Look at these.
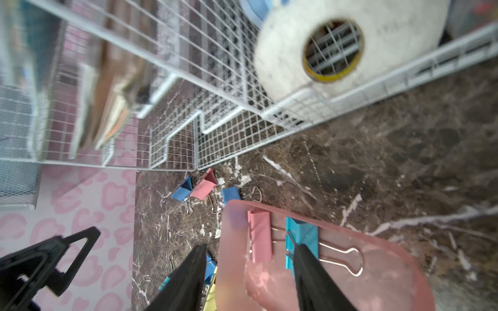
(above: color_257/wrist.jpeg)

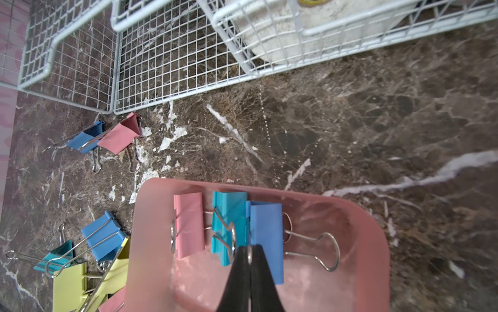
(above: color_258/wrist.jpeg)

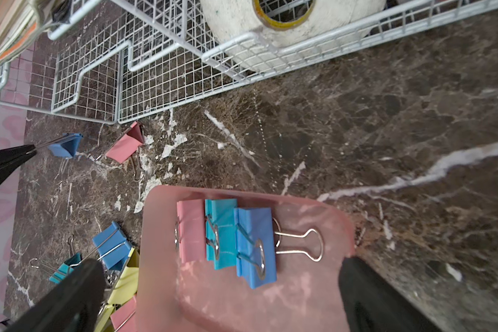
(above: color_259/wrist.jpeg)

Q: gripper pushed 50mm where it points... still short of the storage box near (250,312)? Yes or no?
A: Yes.
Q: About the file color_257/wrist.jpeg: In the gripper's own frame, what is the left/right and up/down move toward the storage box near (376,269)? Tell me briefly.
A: Roughly 106mm to the right and 54mm down.
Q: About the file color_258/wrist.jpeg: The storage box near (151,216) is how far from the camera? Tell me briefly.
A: Close to 167mm.
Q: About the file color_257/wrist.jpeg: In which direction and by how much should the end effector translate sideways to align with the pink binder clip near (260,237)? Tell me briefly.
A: Looks like 15mm to the right.
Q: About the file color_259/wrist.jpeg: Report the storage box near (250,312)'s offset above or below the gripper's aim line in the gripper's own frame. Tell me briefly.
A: Shift 131mm down to line up.
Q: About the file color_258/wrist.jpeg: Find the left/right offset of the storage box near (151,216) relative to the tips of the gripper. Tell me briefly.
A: 93mm to the left, more or less.
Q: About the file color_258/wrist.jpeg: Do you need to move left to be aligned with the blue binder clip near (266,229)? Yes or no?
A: No.
